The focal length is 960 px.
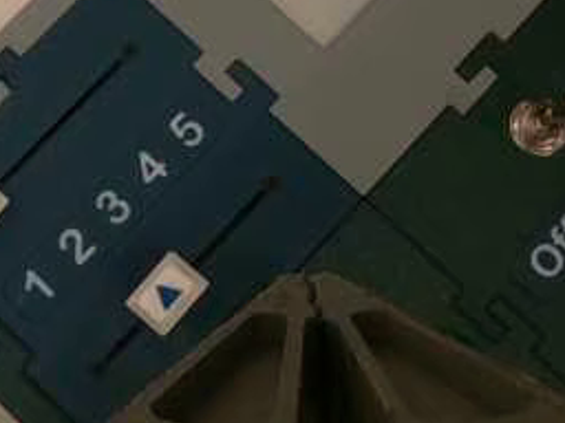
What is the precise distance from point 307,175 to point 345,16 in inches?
1.94

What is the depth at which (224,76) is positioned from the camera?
0.917 feet

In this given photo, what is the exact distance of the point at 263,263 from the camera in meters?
0.28

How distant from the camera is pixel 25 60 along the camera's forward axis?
0.28 m

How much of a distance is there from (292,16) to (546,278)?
106 millimetres

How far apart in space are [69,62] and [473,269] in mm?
132

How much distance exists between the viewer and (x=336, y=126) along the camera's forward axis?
280mm

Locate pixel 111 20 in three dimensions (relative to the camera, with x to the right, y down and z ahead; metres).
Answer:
(-0.051, -0.057, 0.279)

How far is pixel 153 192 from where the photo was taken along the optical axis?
0.901 feet

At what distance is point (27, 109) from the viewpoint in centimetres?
27.5

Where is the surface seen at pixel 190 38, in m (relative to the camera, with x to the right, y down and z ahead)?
(-0.027, -0.052, 0.280)

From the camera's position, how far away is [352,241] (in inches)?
10.89

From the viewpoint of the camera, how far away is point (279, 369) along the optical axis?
0.346 ft

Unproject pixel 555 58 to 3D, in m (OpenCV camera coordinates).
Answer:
(0.081, -0.046, 0.285)

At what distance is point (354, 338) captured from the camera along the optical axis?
4.66 inches
